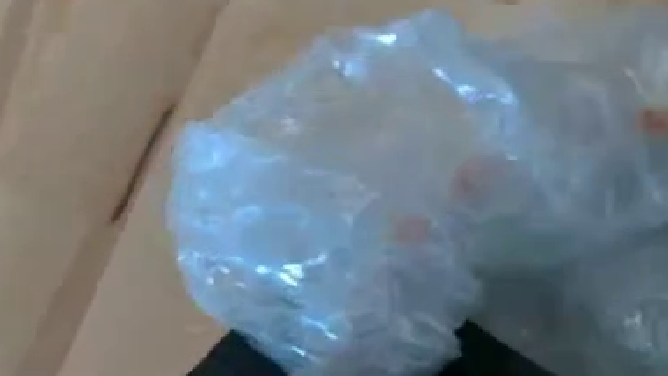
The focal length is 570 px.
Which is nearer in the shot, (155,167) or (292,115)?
(292,115)

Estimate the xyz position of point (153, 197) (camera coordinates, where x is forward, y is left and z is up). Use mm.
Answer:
(151, 49, -3)

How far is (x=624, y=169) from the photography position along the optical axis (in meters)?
0.105

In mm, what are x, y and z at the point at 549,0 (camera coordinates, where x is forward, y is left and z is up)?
(185, -67, 58)

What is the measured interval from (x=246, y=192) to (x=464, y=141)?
0.035m

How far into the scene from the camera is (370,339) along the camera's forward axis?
0.074 meters

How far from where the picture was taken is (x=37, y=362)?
0.455 ft

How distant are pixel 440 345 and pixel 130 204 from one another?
0.334 feet

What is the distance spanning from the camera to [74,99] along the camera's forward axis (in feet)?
0.493

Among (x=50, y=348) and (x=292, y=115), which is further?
(x=50, y=348)

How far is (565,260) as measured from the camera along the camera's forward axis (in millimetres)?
109

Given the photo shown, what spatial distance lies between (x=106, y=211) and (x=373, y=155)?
3.59 inches

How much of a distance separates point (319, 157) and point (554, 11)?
0.432 ft

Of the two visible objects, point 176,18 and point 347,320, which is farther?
point 176,18

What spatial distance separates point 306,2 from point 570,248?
0.342 feet

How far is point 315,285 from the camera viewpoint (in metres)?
0.077

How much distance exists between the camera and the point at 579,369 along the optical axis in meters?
0.110

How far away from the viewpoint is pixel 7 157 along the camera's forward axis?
0.473 feet

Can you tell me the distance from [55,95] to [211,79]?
42 millimetres

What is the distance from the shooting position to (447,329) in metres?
0.080

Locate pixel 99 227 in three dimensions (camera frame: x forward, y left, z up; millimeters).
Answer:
(147, 62, -11)
